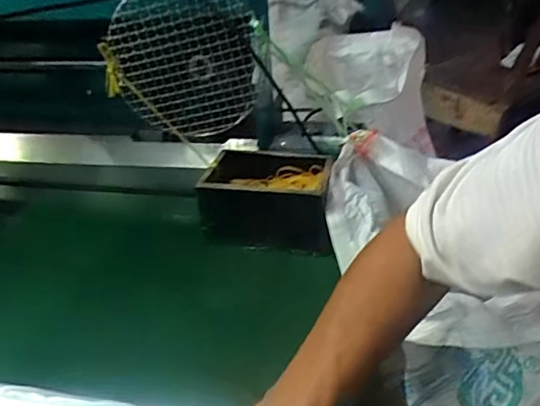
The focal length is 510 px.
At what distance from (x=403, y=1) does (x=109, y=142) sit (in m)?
1.738

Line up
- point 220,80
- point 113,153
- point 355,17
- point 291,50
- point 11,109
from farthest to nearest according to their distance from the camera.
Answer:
point 355,17
point 291,50
point 113,153
point 11,109
point 220,80

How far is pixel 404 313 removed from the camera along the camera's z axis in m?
0.405

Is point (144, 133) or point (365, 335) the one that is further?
point (144, 133)

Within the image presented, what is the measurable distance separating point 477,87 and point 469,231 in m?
1.660

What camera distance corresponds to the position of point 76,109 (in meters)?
0.764

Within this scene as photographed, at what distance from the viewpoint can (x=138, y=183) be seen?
0.846m

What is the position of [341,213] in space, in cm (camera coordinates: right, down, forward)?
(9.1, 1.3, 64.6)

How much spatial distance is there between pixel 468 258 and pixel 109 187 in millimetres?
643

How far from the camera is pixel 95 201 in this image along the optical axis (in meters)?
0.878

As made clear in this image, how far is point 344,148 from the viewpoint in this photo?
682mm

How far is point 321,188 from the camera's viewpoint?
0.649 meters

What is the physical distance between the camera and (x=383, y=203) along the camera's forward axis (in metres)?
0.688

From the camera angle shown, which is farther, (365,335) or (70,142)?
(70,142)

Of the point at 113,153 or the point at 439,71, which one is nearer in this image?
the point at 113,153

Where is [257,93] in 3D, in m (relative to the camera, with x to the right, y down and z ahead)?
(-0.016, -0.147, 0.680)

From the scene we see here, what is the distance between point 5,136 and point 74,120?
113 mm

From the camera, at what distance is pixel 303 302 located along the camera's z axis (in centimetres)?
74.3

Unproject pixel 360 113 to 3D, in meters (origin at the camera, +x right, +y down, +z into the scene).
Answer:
(0.130, -0.128, 0.727)

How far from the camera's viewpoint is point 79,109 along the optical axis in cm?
76.3

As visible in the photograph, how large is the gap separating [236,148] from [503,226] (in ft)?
1.590

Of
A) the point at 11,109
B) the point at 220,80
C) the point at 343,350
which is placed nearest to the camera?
the point at 343,350

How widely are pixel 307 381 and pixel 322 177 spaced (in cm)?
35.0
